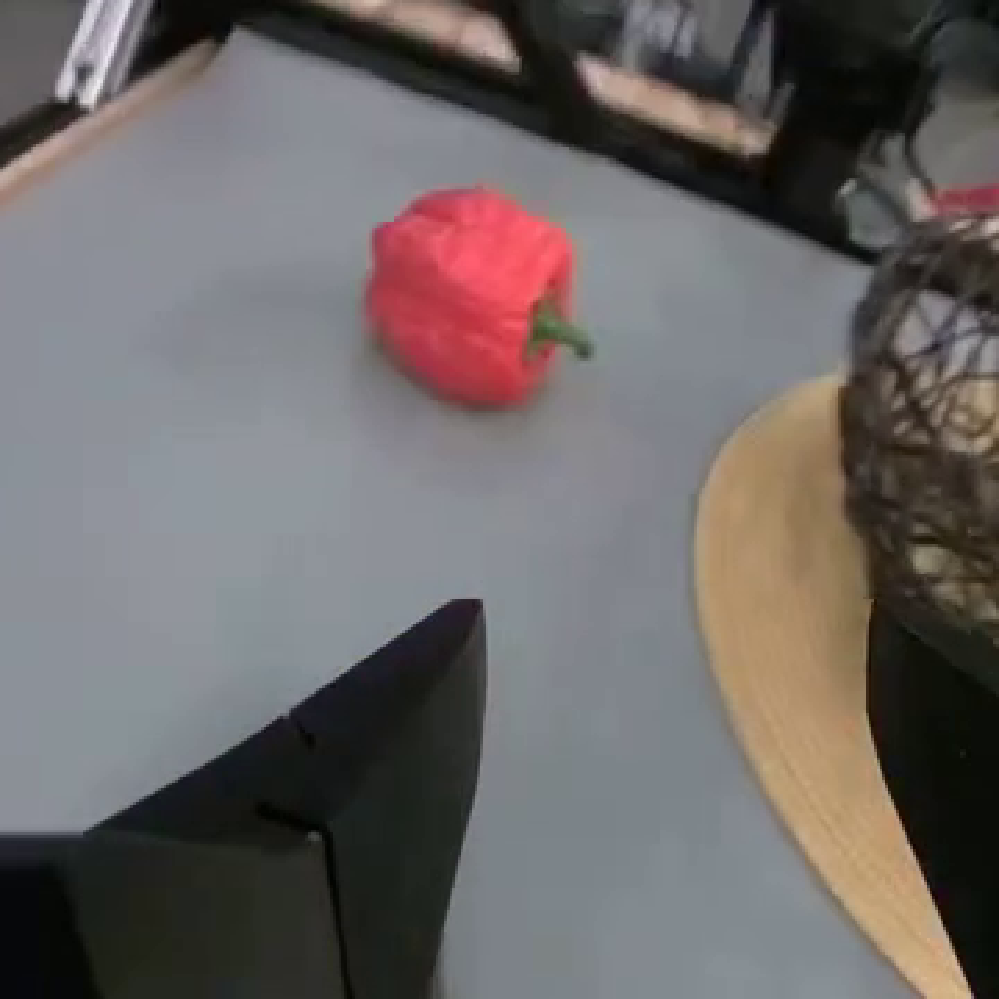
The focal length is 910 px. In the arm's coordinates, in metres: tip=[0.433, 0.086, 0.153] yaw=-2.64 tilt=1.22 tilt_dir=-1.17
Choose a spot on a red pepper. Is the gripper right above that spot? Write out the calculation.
Red pepper: at (470, 262)
Spot straight below the gripper: below the image
Offset right in the image ≈ -0.041 m
Offset up in the image ≈ 0.230 m
Image right, in the arm's axes = (cos(yaw), sin(yaw)) = (cos(-2.64), sin(-2.64)) = (-0.877, -0.481)
Image up, in the arm's axes = (-sin(yaw), cos(yaw)) = (0.481, -0.877)
Move = offset right × image right + offset up × image up = -0.041 × (-0.877, -0.481) + 0.230 × (0.481, -0.877) = (0.147, -0.182) m
Goal = tip + move = (0.433, 0.086) + (0.147, -0.182) = (0.580, -0.096) m
Distance to move = √(0.147² + (-0.182)²) = 0.234 m
Lined up (within 0.02 m)? 0.234 ≥ 0.02, so no
